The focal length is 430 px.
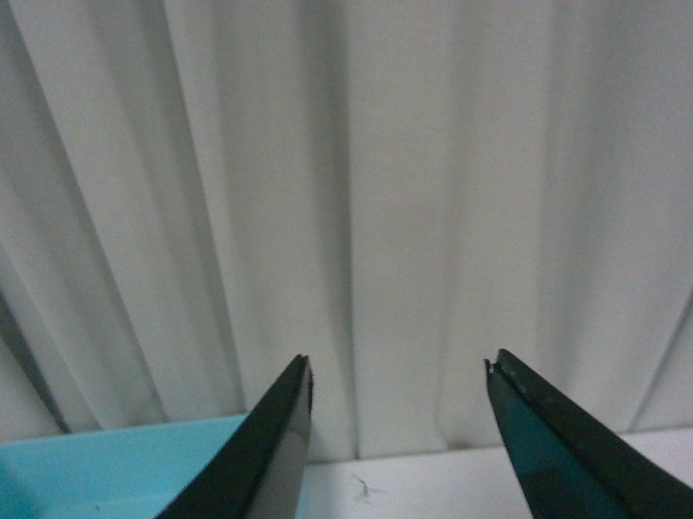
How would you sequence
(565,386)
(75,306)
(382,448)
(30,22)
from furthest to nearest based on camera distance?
(382,448) > (565,386) > (75,306) > (30,22)

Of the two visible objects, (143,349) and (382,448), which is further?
(382,448)

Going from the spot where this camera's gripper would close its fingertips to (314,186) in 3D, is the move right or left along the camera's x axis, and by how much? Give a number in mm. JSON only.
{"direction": "left", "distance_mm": 33}

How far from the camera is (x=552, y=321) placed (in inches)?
15.70

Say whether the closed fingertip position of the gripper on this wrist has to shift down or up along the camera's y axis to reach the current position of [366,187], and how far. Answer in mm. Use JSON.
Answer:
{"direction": "up", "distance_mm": 78}

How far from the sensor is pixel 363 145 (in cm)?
29.7

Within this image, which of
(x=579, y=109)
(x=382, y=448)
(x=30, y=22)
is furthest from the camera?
(x=382, y=448)

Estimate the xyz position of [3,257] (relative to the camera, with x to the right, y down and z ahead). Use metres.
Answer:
(-0.289, -0.006, 0.358)

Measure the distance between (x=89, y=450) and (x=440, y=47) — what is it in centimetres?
49.4

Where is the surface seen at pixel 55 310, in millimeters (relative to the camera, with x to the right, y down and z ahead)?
(-245, 39, 359)

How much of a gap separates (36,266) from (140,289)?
0.258 ft

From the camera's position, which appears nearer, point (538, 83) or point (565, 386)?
point (538, 83)

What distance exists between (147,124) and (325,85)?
0.13m

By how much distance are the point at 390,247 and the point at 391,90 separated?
0.11 metres

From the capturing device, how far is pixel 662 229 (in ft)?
1.11

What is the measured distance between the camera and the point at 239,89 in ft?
0.93

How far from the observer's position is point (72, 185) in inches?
12.79

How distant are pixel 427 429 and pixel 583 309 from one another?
0.20 m

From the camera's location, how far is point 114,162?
0.30 meters

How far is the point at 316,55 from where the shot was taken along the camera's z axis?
28.0 cm

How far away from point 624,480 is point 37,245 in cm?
39.3

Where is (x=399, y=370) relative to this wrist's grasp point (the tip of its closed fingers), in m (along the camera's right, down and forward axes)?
(0.041, 0.078, 0.310)

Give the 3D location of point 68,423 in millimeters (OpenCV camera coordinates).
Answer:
(-301, 172, 461)

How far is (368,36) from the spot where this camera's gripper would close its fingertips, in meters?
0.23

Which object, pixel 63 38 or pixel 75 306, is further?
pixel 75 306

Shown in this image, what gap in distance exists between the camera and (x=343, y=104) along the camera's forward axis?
0.29 m

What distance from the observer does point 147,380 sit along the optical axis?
0.43m
